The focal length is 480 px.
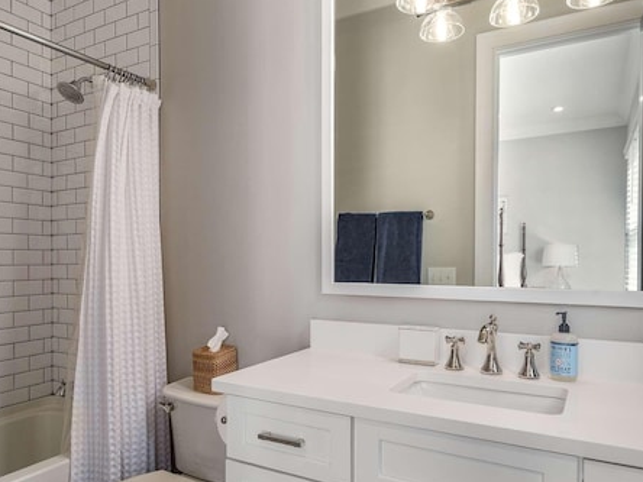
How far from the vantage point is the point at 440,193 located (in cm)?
155

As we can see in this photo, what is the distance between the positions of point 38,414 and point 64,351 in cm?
33

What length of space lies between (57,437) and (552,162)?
8.32ft

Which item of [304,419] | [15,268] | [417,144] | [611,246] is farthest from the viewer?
[15,268]

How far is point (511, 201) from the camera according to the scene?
1.44 meters

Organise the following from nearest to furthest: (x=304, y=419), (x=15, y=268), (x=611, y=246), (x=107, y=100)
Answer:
1. (x=304, y=419)
2. (x=611, y=246)
3. (x=107, y=100)
4. (x=15, y=268)

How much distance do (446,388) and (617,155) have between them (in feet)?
2.58

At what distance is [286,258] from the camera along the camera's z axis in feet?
5.92

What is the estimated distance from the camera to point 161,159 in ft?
7.02

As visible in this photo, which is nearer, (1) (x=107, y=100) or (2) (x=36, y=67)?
(1) (x=107, y=100)

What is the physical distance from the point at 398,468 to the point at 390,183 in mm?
944

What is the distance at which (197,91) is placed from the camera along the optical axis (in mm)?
2034

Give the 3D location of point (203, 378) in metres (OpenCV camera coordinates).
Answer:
(-0.45, 0.52, 1.77)

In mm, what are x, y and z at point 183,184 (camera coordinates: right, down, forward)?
(-599, -240, 2073)

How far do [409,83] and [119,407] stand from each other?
62.2 inches

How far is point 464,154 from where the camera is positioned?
4.98ft

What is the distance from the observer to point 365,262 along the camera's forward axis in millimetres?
1632

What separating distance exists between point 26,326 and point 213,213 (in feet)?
4.18

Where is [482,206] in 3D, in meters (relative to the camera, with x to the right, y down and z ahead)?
(0.50, -0.10, 1.48)

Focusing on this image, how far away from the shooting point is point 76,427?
1750mm

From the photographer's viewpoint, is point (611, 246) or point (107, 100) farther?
point (107, 100)

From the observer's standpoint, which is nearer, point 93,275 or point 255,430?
point 255,430

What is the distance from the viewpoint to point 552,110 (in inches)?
55.3
